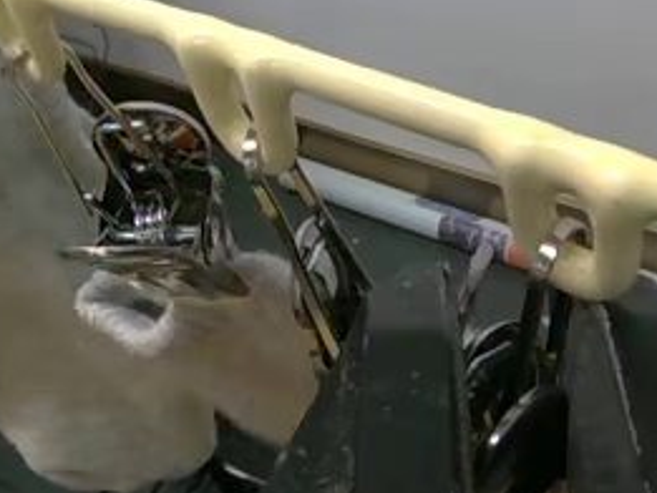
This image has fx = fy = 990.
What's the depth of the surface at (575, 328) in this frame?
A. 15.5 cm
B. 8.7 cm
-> B.
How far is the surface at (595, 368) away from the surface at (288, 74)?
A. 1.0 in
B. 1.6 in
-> B.
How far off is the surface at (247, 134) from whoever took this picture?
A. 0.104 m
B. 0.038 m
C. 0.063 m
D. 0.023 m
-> A.
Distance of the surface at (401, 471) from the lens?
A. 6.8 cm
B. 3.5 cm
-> A.
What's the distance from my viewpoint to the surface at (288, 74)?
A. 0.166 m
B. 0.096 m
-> B.
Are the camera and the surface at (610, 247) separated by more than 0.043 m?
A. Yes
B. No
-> A.
